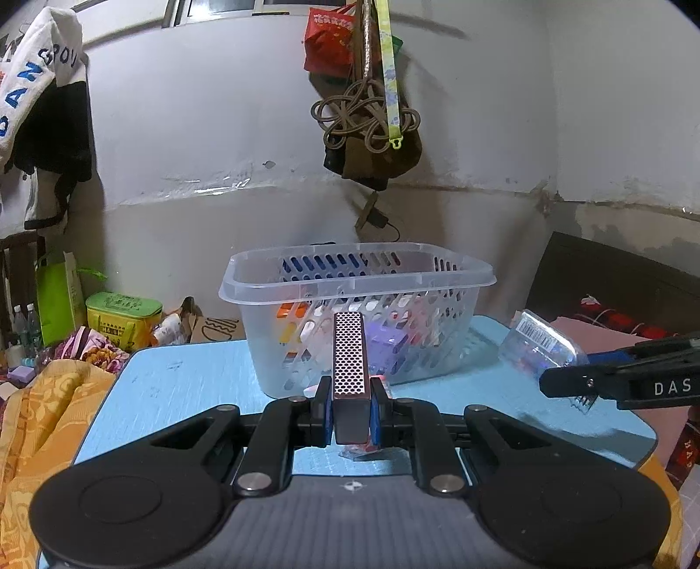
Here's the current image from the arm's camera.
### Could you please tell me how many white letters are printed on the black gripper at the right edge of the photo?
Three letters

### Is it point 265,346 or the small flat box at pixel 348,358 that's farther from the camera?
point 265,346

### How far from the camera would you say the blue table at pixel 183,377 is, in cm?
around 36 cm

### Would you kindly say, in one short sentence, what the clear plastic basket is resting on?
The clear plastic basket is resting on the table.

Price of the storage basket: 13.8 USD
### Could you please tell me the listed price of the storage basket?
13.8 USD

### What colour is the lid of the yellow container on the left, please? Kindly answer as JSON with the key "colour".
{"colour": "green"}

